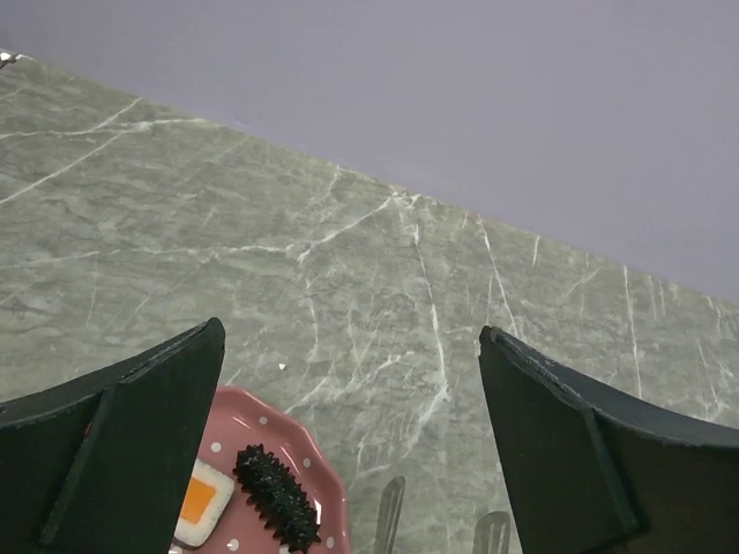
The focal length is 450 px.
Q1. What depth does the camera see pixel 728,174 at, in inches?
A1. 20.9 inches

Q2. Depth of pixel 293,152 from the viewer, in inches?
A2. 20.6 inches

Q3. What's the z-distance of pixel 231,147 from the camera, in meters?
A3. 0.491 meters

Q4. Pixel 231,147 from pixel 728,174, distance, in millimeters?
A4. 579 millimeters

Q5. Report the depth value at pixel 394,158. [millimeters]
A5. 536 millimeters

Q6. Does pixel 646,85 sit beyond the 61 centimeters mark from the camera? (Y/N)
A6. N

